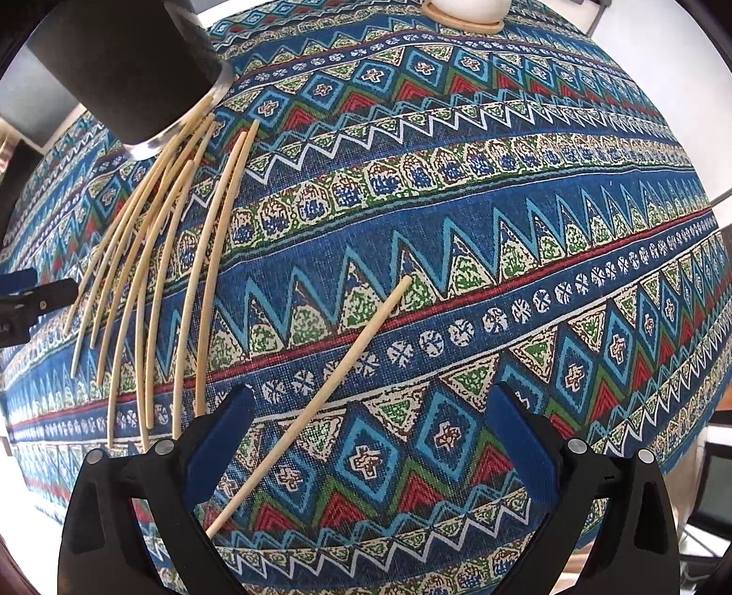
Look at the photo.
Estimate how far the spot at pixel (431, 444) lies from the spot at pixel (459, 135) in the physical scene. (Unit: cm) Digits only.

16.0

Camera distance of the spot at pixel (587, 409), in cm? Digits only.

10.9

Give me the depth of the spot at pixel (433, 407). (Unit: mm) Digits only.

114

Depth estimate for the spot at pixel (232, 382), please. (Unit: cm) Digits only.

12.1

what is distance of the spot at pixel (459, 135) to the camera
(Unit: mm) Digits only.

138

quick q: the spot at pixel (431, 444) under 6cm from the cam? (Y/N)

N.

